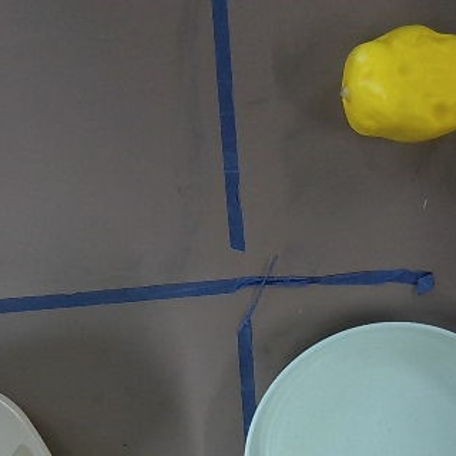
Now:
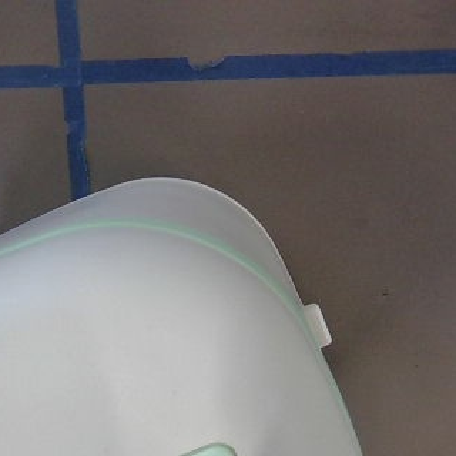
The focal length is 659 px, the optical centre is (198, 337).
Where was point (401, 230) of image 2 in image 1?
[126, 401]
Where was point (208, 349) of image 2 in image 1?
out of view
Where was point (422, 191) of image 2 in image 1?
[135, 375]
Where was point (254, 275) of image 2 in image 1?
out of view
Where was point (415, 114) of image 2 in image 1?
[120, 327]
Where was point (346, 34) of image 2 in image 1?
[68, 282]
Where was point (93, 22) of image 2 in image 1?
out of view
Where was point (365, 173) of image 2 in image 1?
[95, 366]
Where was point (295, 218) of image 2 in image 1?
[53, 398]
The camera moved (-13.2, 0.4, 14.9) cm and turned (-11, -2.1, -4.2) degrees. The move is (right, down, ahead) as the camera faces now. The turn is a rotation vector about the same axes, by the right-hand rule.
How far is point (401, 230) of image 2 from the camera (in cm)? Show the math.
Match in image 1: (126, 401)
Lens distortion: small
With the camera's turn undone = (126, 401) rotated by (11, 2.1, 4.2) degrees = (151, 270)
Shift in x = 151 - 401 = -250 px
Pixels from centre = 151 - 198 = -47 px
Depth = (focal length × move right - pixels from centre × move ahead) / shift = (659 × (-13.2) - (-47) × 14.9) / (-250) = (-8698.8 - (-700.3)) / (-250) = -7998.5 / (-250) = 32.0 cm
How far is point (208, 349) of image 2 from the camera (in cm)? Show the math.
Match in image 1: out of view, so can't triangulate
Estimated depth ≈ 15.9 cm
